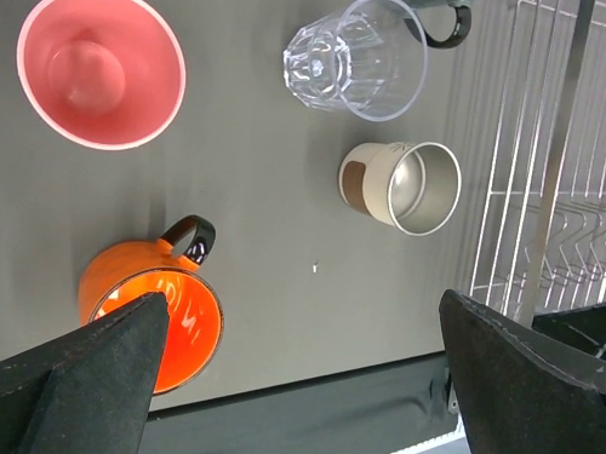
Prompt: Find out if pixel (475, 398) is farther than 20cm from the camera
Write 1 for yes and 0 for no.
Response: 0

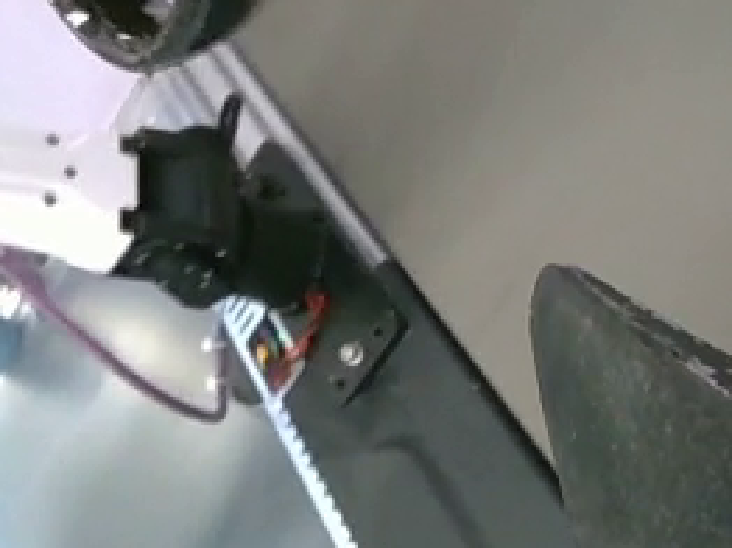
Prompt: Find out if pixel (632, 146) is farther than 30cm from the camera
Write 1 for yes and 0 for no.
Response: 1

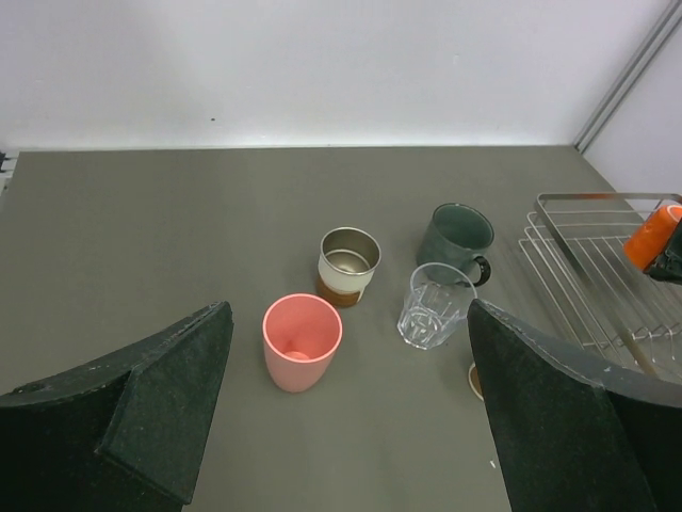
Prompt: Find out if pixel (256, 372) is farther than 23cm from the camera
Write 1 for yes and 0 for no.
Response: 1

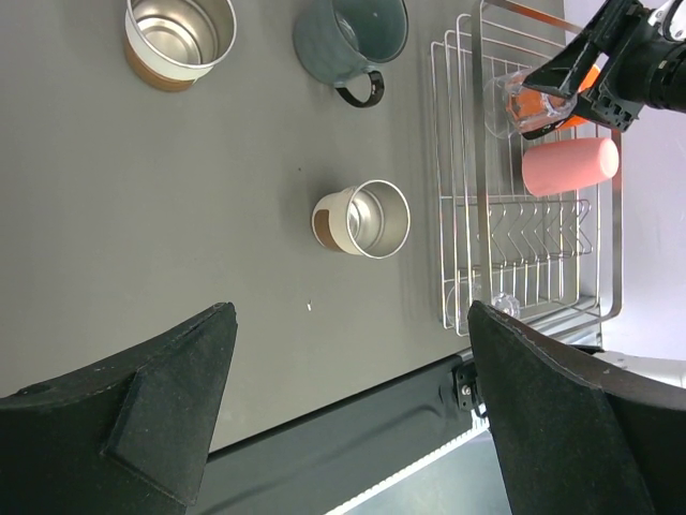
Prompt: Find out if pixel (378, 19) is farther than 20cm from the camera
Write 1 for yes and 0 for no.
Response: 1

